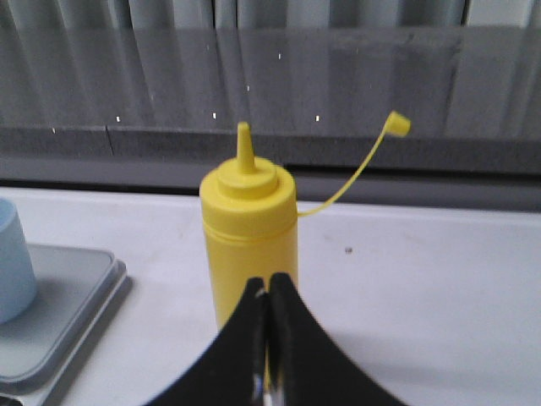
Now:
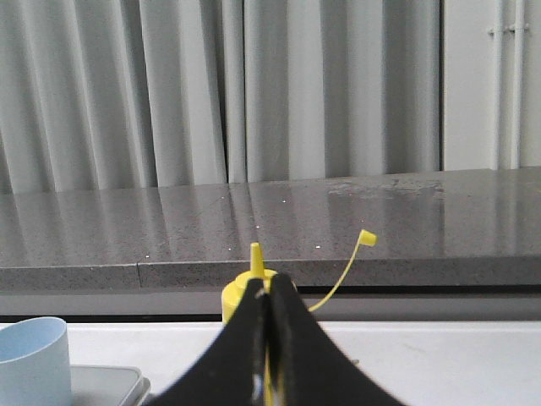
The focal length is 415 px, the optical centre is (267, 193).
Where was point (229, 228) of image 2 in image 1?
[215, 88]
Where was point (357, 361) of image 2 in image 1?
[350, 247]
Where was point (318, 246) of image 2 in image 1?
[317, 117]
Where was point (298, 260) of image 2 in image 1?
[294, 135]
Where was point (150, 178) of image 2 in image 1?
[123, 15]
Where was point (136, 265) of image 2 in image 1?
[105, 129]
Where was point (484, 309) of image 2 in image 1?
[494, 195]
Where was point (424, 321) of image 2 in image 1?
[425, 205]
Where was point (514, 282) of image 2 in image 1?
[536, 170]
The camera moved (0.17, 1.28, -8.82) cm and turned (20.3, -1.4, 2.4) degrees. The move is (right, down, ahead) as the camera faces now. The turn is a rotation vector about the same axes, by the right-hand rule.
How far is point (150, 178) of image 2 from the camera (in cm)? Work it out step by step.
Same point in image 1: (123, 15)
Lens distortion: small
Without the rotation = (123, 15) rotated by (-20.3, 1.4, -2.4) degrees = (141, 178)
Shift in x = 141 - 150 = -9 px, too small to triangulate
Depth: about 128.1 cm
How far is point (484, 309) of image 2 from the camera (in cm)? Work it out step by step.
Same point in image 1: (494, 195)
Lens distortion: small
Without the rotation = (494, 195) rotated by (-20.3, 1.4, -2.4) degrees = (526, 339)
Shift in x = 526 - 484 = 42 px
Pixels from centre = 526 - 267 = 259 px
Depth = (focal length * move right - pixels from centre * move ahead) / shift = (415 * 0.17 - 259 * (-8.82)) / 42 = (70.55 - (-2284.38)) / 42 = 2354.93 / 42 = 56.1 cm
